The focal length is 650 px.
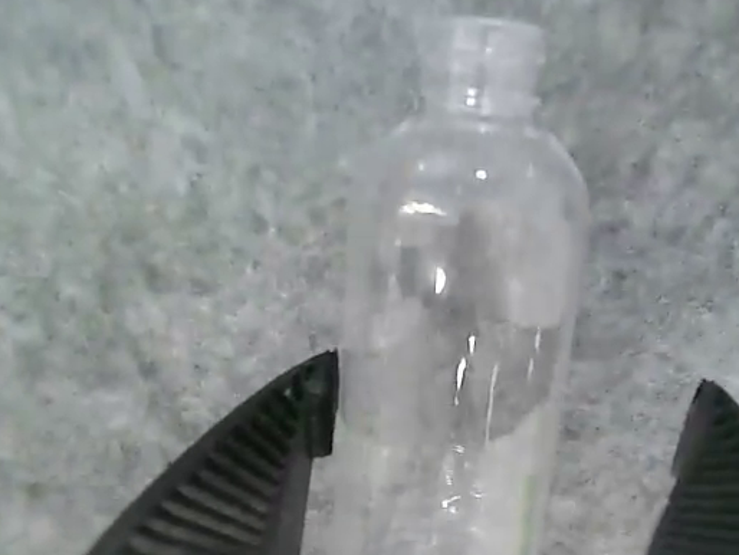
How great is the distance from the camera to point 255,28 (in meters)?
0.130

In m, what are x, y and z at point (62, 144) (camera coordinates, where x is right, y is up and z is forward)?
(-0.061, 0.027, 0.135)

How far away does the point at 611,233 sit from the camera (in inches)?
5.68

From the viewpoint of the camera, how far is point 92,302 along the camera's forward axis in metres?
0.143

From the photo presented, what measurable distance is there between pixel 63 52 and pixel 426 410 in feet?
0.330

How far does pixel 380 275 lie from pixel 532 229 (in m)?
0.032

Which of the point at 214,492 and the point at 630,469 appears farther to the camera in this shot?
the point at 630,469

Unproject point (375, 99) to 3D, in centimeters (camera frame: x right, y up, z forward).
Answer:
(0.1, 3.7, 13.5)

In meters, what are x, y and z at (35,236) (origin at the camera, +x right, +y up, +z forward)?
(-0.068, 0.008, 0.139)

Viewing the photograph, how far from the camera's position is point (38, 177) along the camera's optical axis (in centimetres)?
13.6

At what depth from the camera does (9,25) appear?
12.9 centimetres

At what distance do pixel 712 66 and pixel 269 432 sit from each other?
0.118 meters

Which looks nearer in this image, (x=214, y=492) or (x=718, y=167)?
(x=214, y=492)

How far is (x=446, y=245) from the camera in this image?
0.127 meters

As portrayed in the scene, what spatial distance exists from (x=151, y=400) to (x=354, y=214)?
6.2 cm

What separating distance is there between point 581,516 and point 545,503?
0.011 metres

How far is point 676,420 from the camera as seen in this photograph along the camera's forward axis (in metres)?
0.157

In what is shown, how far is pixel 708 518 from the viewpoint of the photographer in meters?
0.086

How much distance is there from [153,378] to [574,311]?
0.096 meters

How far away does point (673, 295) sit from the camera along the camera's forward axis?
14.9cm
